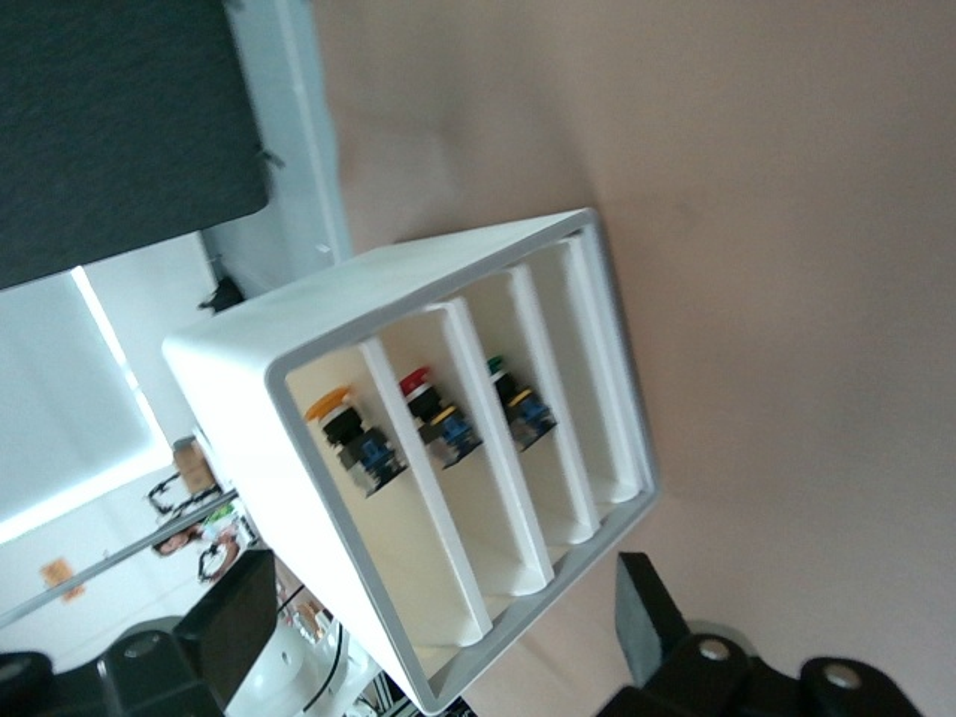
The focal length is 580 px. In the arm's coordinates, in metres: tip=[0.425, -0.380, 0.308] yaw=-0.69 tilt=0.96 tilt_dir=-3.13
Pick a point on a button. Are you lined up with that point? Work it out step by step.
Button: at (351, 433)
Where the gripper would land if lowered vertically: (859, 245)
Error right in the picture: about -0.216 m
Error up in the picture: about -0.144 m
Picture right, in the arm's axes = (cos(yaw), sin(yaw)) = (cos(-0.69), sin(-0.69)) = (0.771, -0.637)
Picture up, in the arm's axes = (-sin(yaw), cos(yaw)) = (0.637, 0.771)
Move = error right * picture right + error up * picture up = -0.216 * (0.771, -0.637) + (-0.144) * (0.637, 0.771) = (-0.258, 0.027) m
New position = tip + move = (0.425, -0.380) + (-0.258, 0.027) = (0.167, -0.353) m
Distance to move = sqrt((-0.258)^2 + 0.027^2) = 0.259 m
Lined up (within 0.02 m)? 0.259 >= 0.02, so no
